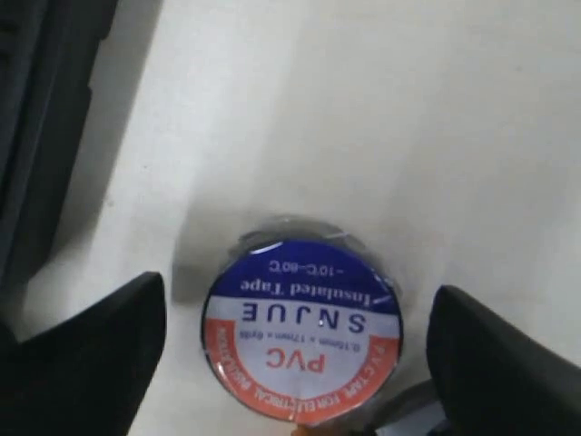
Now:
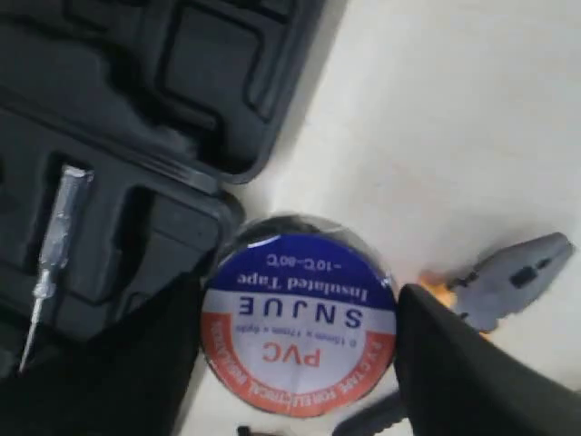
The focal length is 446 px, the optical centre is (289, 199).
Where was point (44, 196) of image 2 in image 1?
out of view
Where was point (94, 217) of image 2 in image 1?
out of view
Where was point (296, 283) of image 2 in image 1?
moved
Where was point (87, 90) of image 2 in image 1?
out of view
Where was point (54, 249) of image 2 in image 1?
out of view
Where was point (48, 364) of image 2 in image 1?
on the gripper
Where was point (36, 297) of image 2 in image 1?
out of view
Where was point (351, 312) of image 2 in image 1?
moved
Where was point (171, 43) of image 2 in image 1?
out of view
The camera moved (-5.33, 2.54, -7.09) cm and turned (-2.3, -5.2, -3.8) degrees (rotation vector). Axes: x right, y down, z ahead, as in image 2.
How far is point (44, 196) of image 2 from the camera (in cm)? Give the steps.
Match in image 1: out of view, so can't triangulate
Depth by eye ~ 20.6 cm
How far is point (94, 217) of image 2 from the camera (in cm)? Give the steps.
Match in image 1: out of view, so can't triangulate
Depth by eye ~ 20.7 cm
